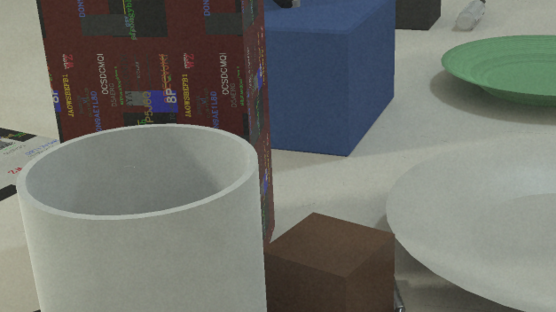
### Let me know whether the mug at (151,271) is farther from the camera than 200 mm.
Yes

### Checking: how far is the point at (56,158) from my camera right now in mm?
The depth is 297 mm.

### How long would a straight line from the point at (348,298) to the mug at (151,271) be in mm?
roughly 101 mm

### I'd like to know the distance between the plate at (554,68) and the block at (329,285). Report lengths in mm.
I'd say 448 mm.

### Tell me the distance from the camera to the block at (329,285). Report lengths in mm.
Close to 320 mm.

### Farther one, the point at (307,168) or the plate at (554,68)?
Probably the plate at (554,68).

